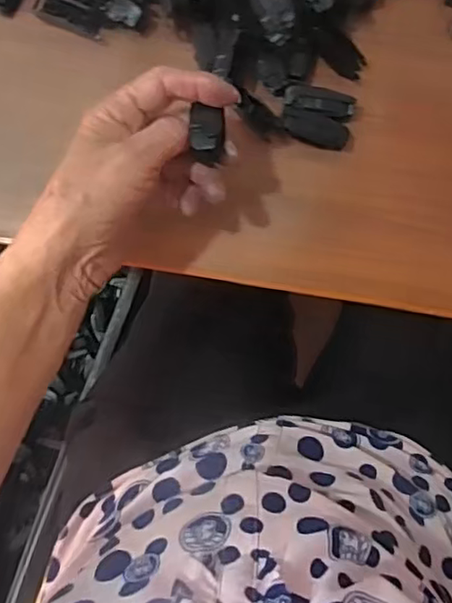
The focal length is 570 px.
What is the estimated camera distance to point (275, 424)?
0.455 meters

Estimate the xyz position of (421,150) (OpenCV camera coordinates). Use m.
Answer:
(0.140, -0.108, 0.388)

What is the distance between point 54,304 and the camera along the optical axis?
0.299 meters

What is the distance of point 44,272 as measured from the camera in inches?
11.19

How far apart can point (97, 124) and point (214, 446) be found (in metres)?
0.266

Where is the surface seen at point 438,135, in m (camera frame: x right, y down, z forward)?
(0.152, -0.118, 0.384)

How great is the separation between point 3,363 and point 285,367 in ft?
0.812

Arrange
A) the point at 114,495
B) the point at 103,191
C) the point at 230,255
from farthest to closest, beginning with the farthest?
1. the point at 114,495
2. the point at 230,255
3. the point at 103,191

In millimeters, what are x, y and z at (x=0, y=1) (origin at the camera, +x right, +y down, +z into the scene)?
(-154, -204, 374)

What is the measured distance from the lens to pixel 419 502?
441 millimetres

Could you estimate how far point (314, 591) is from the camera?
0.307m

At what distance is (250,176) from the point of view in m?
0.372

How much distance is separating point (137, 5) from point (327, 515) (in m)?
0.348

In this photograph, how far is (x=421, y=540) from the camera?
0.415 metres

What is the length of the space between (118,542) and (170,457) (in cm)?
10.4

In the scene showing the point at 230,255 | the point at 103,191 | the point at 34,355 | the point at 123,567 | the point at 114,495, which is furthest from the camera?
the point at 114,495

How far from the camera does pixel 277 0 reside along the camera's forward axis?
33.6 centimetres

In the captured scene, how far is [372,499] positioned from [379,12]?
342mm

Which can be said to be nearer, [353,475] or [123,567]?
[123,567]

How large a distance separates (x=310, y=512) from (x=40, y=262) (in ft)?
0.722

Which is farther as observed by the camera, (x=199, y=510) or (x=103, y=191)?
(x=199, y=510)

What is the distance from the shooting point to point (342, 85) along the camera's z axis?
14.94 inches
